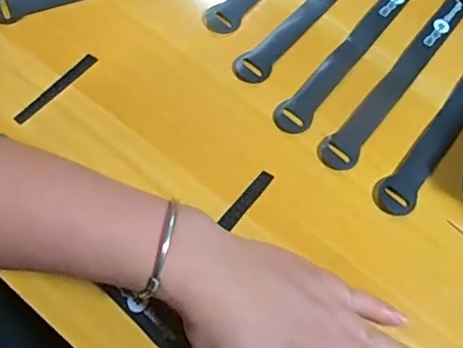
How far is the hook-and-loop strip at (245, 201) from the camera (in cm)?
36.5
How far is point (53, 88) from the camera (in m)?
0.390
